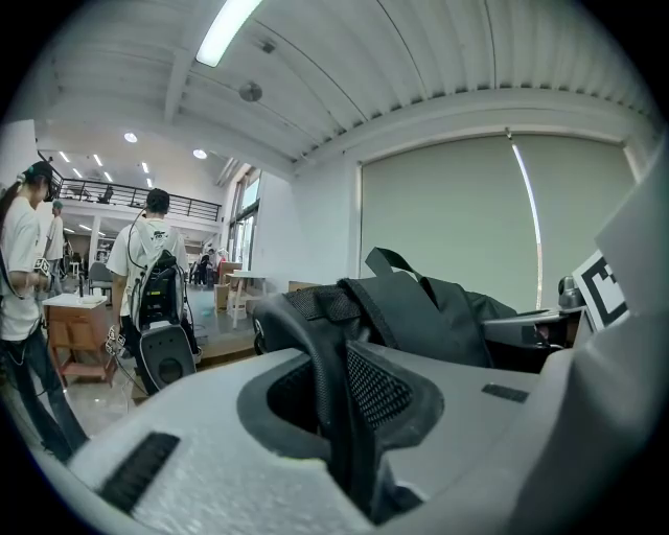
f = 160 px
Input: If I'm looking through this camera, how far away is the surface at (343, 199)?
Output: Roughly 172 cm.
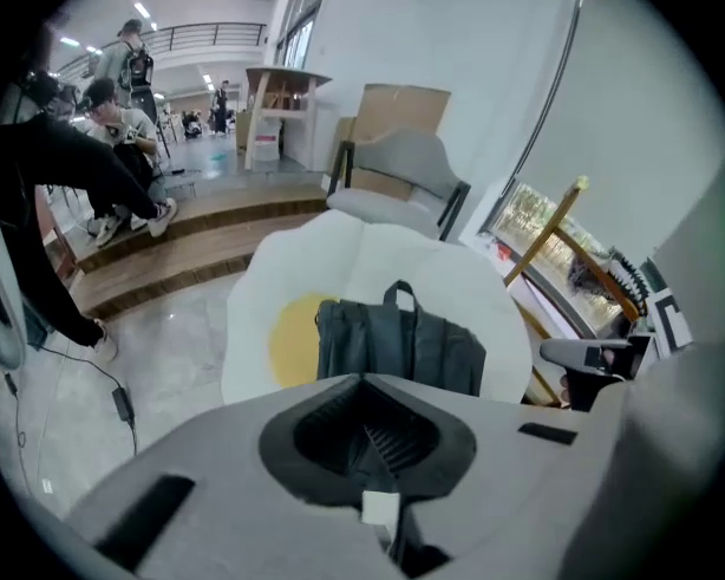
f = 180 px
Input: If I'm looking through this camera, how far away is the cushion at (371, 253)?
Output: Roughly 56 cm.
